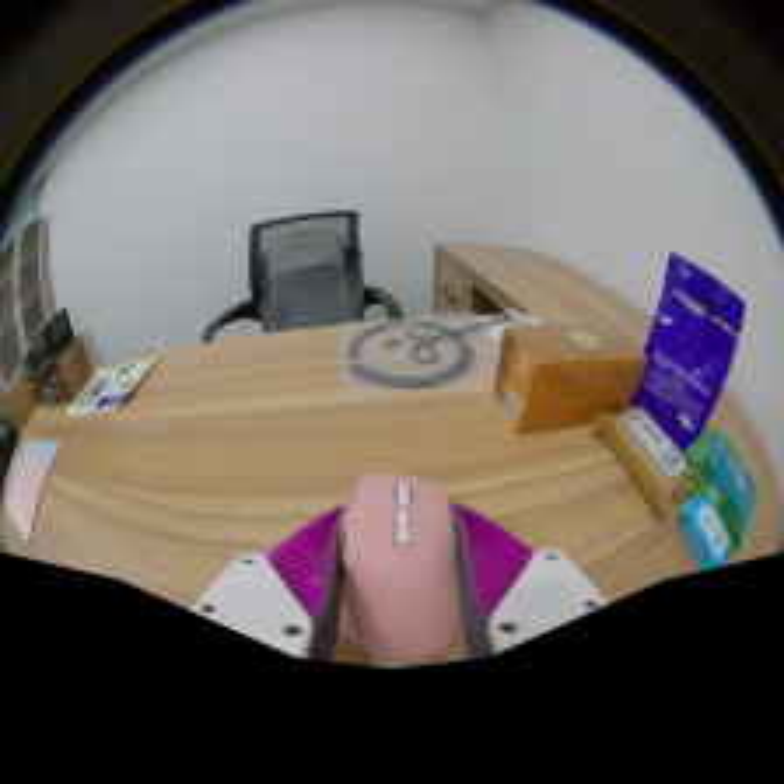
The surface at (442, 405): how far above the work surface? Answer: 0.0 cm
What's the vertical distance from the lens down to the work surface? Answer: 18.8 cm
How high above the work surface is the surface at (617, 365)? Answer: 6.8 cm
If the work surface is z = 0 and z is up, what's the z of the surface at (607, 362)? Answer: 7.2 cm
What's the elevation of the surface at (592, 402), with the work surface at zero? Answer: 2.8 cm
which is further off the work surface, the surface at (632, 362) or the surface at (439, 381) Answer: the surface at (632, 362)
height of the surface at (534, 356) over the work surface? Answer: 7.6 cm
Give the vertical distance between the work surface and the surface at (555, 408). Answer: 2.7 cm
